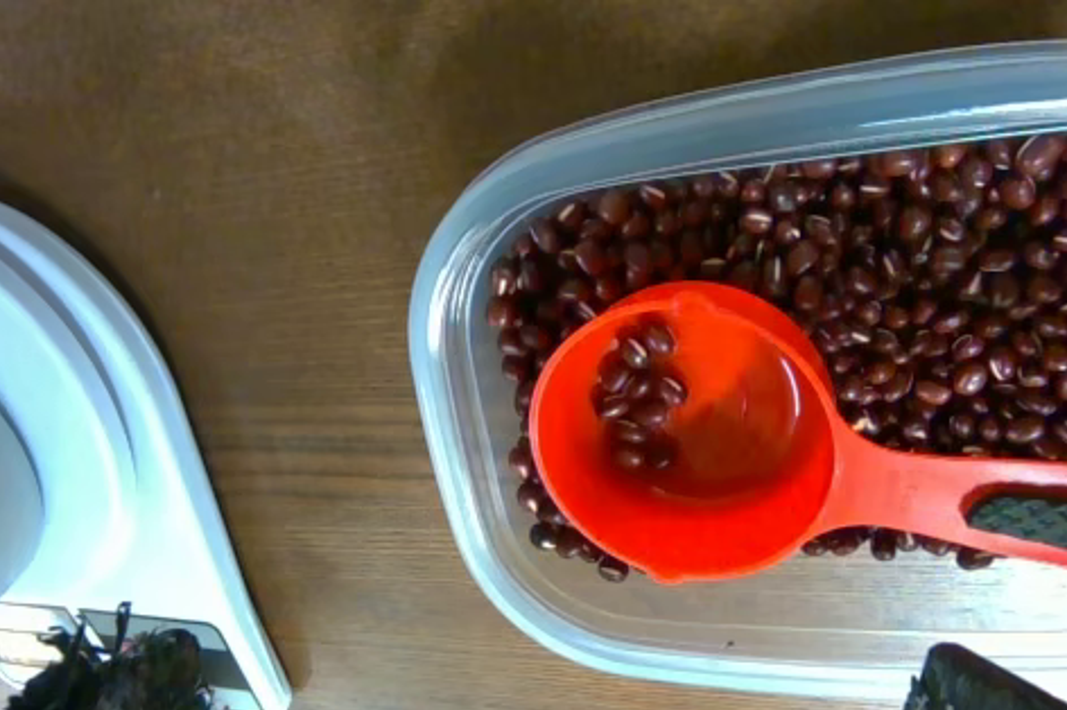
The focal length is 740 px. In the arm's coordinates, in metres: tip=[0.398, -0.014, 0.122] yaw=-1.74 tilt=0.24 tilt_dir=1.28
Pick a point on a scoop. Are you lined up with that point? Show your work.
Scoop: pixel (778, 478)
Where the gripper would land: (648, 435)
Error right in the picture ≈ 0.028 m
Error up in the picture ≈ -0.003 m
Picture right, in the arm's axes = (cos(yaw), sin(yaw)) = (cos(-1.74), sin(-1.74)) = (-0.168, -0.986)
Picture up, in the arm's axes = (-sin(yaw), cos(yaw)) = (0.986, -0.168)
Move = error right × picture right + error up × picture up = 0.028 × (-0.168, -0.986) + (-0.003) × (0.986, -0.168) = (-0.008, -0.027) m
New position = tip + move = (0.398, -0.014) + (-0.008, -0.027) = (0.390, -0.041) m
Length of the move = √((-0.008)² + (-0.027)²) = 0.028 m
Lined up (within 0.02 m)? 0.028 ≥ 0.02, so no
